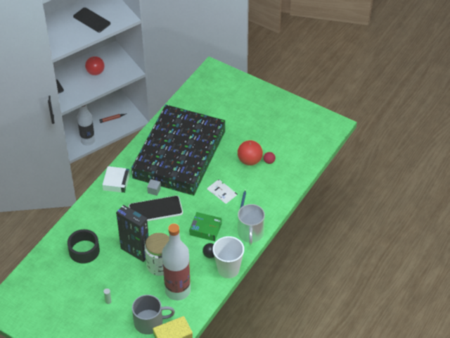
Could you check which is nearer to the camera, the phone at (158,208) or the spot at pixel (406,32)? phone at (158,208)
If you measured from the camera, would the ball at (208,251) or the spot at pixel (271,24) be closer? ball at (208,251)
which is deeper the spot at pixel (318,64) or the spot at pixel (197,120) spot at pixel (318,64)
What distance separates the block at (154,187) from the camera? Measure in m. 3.51
